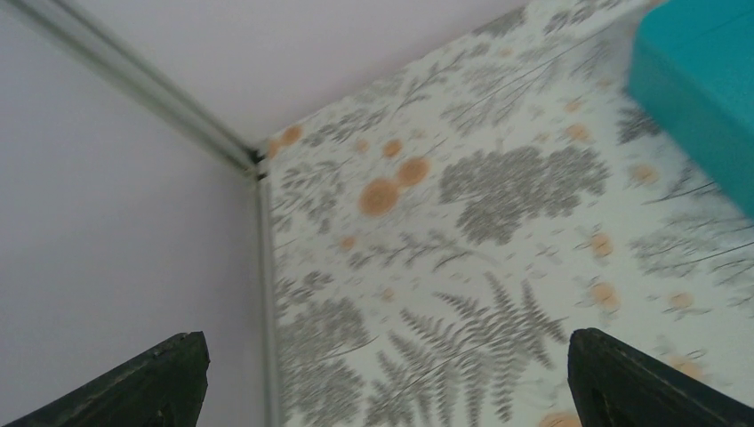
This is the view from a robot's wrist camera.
Lateral offset, tool tip to the teal box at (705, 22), in centimetres? Round it. Just the number. Count right as positive.
24
In this picture, how far from the camera is the teal box, in centimetres? Round it. Just the number.
28
